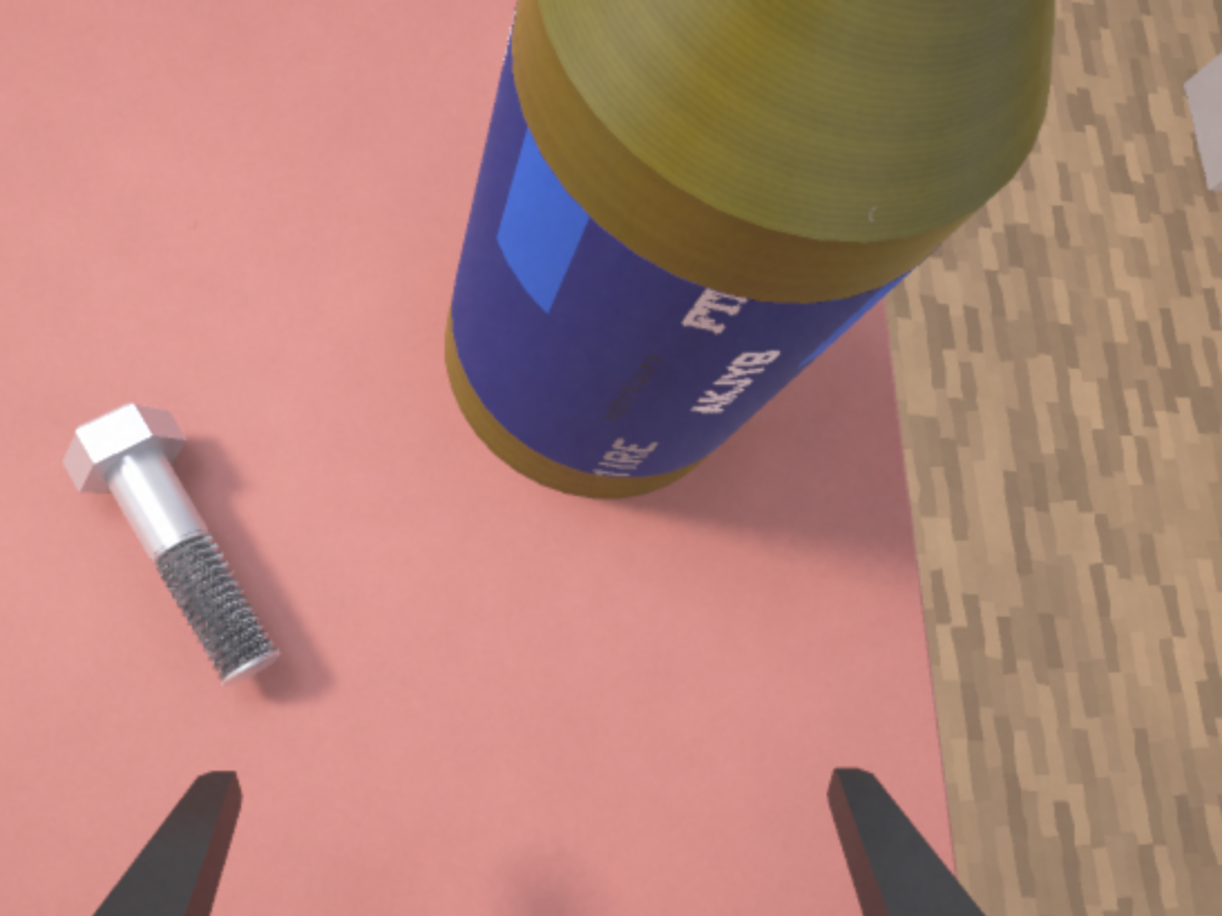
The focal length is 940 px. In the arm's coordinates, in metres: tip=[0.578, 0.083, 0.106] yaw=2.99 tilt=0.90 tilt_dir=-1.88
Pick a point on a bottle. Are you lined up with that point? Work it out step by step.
Bottle: pixel (713, 208)
Spot straight below the gripper: (468, 784)
Offset right in the picture ~ 0.014 m
Offset up in the picture ~ 0.062 m
Picture right, in the arm's axes = (cos(yaw), sin(yaw)) = (cos(2.99), sin(2.99)) = (-0.989, 0.151)
Picture up, in the arm's axes = (-sin(yaw), cos(yaw)) = (-0.151, -0.989)
Move = offset right * picture right + offset up * picture up = 0.014 * (-0.989, 0.151) + 0.062 * (-0.151, -0.989) = (-0.023, -0.059) m
Target = tip + move = (0.578, 0.083) + (-0.023, -0.059) = (0.555, 0.024) m
Length of the move = sqrt((-0.023)**2 + (-0.059)**2) = 0.063 m
Lined up (within 0.02 m)? 0.063 >= 0.02, so no
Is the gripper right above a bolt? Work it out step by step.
Bolt: pixel (170, 530)
Spot straight below the gripper: (468, 784)
Offset right in the picture ~ -0.057 m
Offset up in the picture ~ 0.045 m
Picture right, in the arm's axes = (cos(yaw), sin(yaw)) = (cos(2.99), sin(2.99)) = (-0.989, 0.151)
Picture up, in the arm's axes = (-sin(yaw), cos(yaw)) = (-0.151, -0.989)
Move = offset right * picture right + offset up * picture up = -0.057 * (-0.989, 0.151) + 0.045 * (-0.151, -0.989) = (0.050, -0.053) m
Target = tip + move = (0.578, 0.083) + (0.050, -0.053) = (0.628, 0.030) m
Length of the move = sqrt(0.050**2 + (-0.053)**2) = 0.073 m
Lined up (within 0.02 m)? 0.073 >= 0.02, so no
